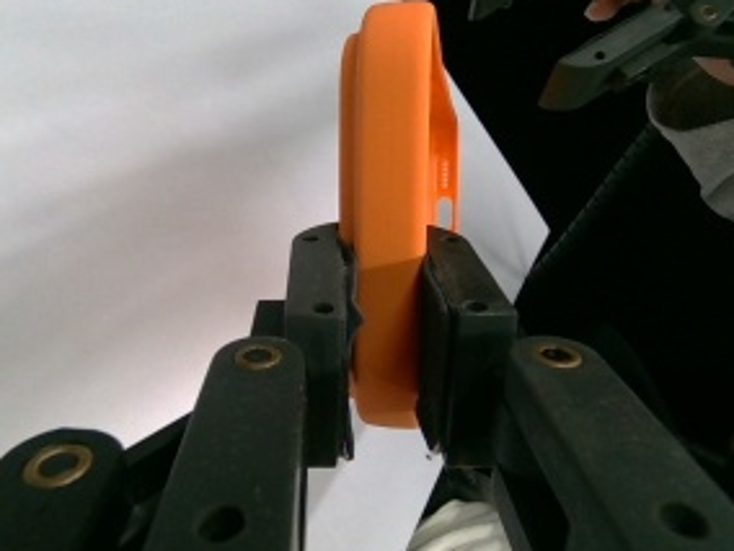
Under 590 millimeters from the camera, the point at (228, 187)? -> yep
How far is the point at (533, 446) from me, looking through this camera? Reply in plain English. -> The point at (533, 446) is at a depth of 68 millimeters.
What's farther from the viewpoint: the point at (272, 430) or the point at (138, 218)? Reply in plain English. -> Of the point at (272, 430) and the point at (138, 218), the camera is farther from the point at (138, 218).
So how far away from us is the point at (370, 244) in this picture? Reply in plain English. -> The distance between the lens and the point at (370, 244) is 101 millimeters.
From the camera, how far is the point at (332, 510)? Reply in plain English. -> The camera is separated from the point at (332, 510) by 223 millimeters.
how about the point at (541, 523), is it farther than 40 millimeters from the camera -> yep
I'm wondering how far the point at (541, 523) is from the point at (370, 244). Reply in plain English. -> distance from the point at (370, 244) to the point at (541, 523) is roughly 52 millimeters
